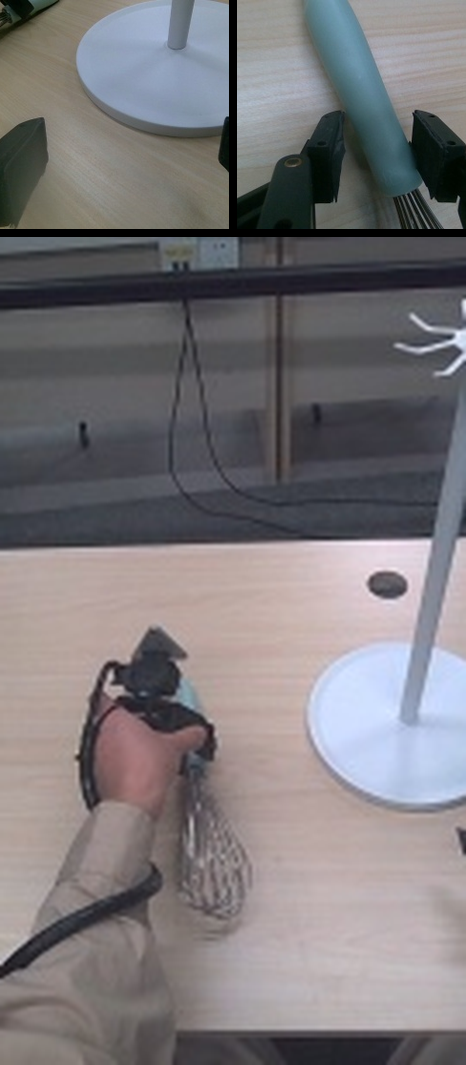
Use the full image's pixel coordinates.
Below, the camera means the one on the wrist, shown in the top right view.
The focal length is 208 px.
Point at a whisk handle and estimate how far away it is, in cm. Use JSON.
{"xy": [366, 100], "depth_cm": 8.5}
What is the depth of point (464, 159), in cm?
7.0
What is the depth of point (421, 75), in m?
0.128
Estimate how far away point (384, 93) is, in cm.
8.9
